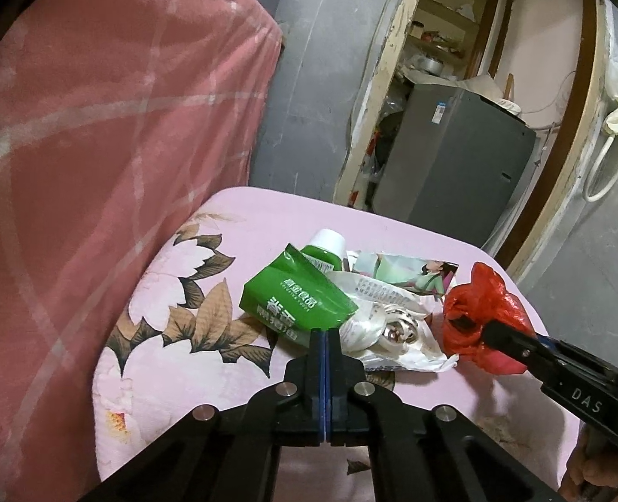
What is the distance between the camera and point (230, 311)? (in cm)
Looks like 16.9 cm.
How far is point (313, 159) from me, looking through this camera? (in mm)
Its depth is about 600 mm.
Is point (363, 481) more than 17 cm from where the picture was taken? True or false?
false
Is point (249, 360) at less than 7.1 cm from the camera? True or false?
false
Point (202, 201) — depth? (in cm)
The depth is 29.2 cm.
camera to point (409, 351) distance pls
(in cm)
Depth: 14.2 cm.
